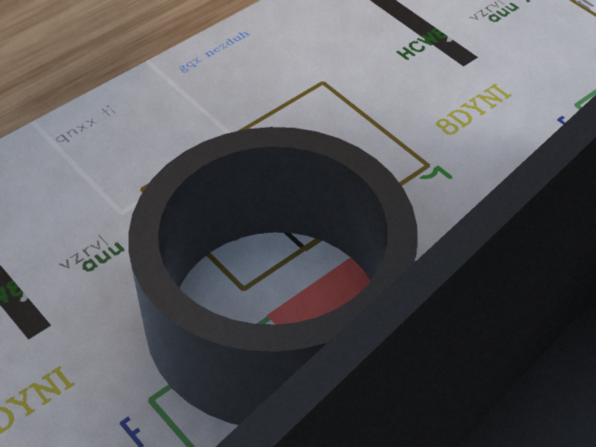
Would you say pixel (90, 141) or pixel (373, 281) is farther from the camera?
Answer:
Pixel (90, 141).
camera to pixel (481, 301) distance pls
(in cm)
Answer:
28.0 cm.
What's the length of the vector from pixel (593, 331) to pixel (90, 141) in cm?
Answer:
21.6 cm.
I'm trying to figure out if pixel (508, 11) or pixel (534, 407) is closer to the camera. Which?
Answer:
Pixel (534, 407).
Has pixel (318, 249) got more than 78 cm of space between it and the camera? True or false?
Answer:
False.
